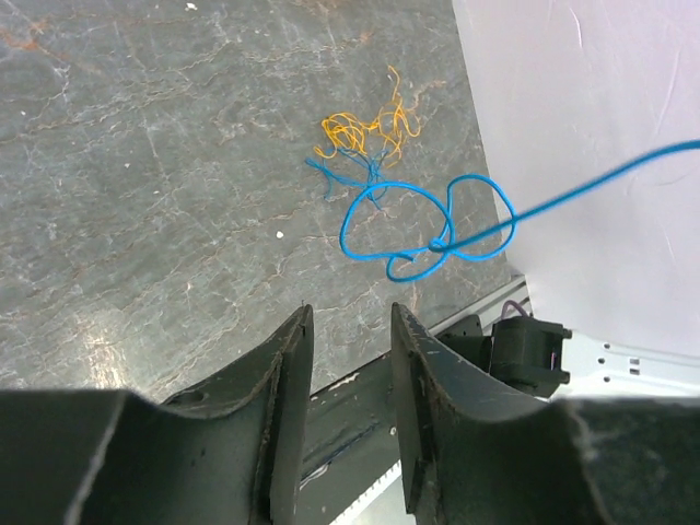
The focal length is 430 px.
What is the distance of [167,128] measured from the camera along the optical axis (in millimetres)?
326

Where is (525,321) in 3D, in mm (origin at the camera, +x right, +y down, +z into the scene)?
(180, 61, 457)

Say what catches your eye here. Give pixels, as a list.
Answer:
- yellow cable (368,129)

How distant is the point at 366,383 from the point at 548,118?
20.71 inches

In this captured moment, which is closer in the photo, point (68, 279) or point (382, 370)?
point (68, 279)

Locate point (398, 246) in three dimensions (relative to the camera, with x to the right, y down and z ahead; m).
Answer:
(0.050, -0.020, 0.518)

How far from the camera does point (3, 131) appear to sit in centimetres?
25.2

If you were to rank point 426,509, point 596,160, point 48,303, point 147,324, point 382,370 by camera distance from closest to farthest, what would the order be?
point 426,509 → point 48,303 → point 147,324 → point 382,370 → point 596,160

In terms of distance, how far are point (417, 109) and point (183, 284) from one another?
1.349ft

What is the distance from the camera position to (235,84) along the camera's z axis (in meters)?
0.376

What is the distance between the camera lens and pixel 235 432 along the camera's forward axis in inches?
2.38

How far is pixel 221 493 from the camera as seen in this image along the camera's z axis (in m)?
0.060

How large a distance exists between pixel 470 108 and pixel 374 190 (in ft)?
1.050

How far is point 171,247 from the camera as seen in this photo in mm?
317

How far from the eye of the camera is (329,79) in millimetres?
465

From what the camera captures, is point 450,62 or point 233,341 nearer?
point 233,341

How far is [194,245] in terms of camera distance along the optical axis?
33.0 centimetres

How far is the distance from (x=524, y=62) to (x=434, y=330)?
0.472m
